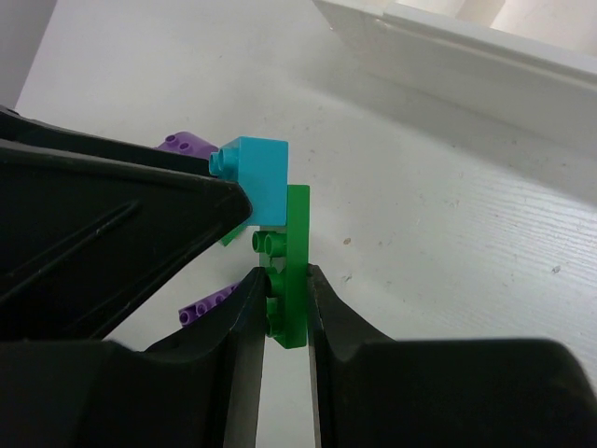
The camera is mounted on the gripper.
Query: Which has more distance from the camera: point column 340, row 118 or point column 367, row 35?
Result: Point column 340, row 118
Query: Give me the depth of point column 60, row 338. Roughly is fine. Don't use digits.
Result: One hundred one millimetres
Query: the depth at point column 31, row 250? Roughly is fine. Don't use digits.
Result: Ninety-five millimetres
